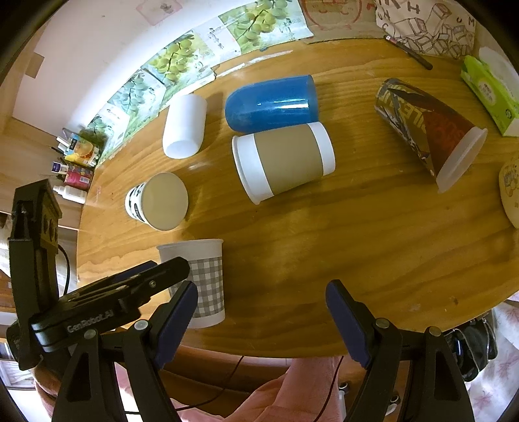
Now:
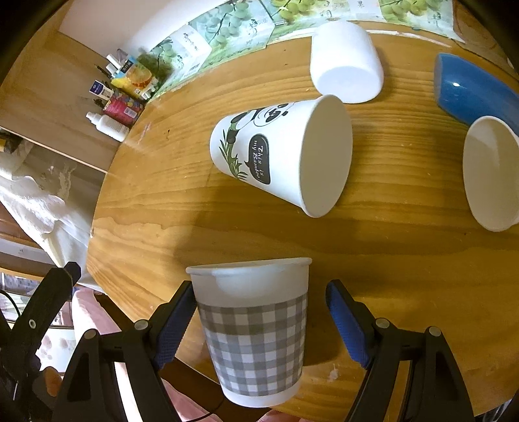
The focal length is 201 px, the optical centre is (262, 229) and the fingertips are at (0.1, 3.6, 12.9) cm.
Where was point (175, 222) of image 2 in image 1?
[126, 251]
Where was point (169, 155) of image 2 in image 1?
[115, 211]
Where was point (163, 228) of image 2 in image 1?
[120, 257]
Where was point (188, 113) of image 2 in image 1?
[120, 179]
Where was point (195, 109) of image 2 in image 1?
[124, 175]
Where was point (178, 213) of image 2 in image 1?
[127, 245]
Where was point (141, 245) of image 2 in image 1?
[111, 272]
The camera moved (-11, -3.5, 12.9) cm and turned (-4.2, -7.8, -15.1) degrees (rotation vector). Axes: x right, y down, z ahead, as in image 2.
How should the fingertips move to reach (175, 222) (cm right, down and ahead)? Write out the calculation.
In image 1: (126, 251)
Lens distortion: too large to triangulate
Estimated depth ≈ 20.3 cm
Right of the camera ≈ -9.5 cm
Down from the camera ≈ -0.7 cm
From the fingertips = (right, down, depth) - fingertips = (-9.5, -0.7, 20.3) - (0.1, 3.6, 12.9) = (-9.6, -4.3, 7.4) cm
Would the fingertips close on that exact spot? no
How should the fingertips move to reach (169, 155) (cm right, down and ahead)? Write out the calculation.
In image 1: (115, 211)
Lens distortion: too large to triangulate
Estimated depth ≈ 24.2 cm
Right of the camera ≈ -12.9 cm
Down from the camera ≈ -10.2 cm
From the fingertips = (right, down, depth) - fingertips = (-12.9, -10.2, 24.2) - (0.1, 3.6, 12.9) = (-13.0, -13.8, 11.3) cm
Would the fingertips close on that exact spot? no
